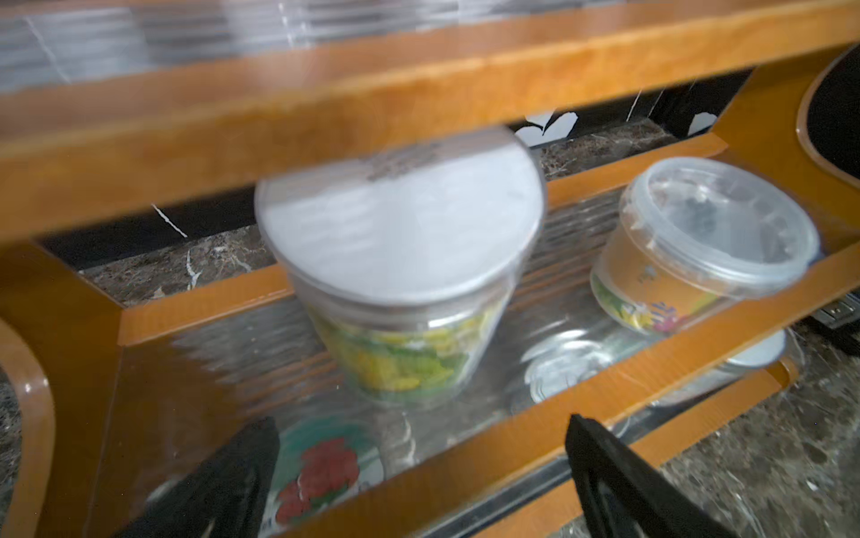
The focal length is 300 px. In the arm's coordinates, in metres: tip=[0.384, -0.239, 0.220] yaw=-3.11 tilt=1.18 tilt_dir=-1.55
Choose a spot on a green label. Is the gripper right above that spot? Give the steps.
Green label: at (412, 361)
Going straight down, the gripper lands at: (421, 458)
Gap right in the image ≈ -0.004 m
Gap up in the image ≈ 0.015 m
Image right, in the arm's axes = (cos(yaw), sin(yaw)) = (cos(-3.11), sin(-3.11)) = (-1.000, -0.032)
Image up, in the arm's axes = (-sin(yaw), cos(yaw)) = (0.032, -1.000)
Move = gap right × image right + gap up × image up = -0.004 × (-1.000, -0.032) + 0.015 × (0.032, -1.000) = (0.004, -0.015) m
Target = tip + move = (0.384, -0.239) + (0.004, -0.015) = (0.388, -0.254) m
Length of the move = √(0.004² + (-0.015)²) = 0.016 m
Lined up (within 0.02 m)? 0.016 < 0.02, so yes
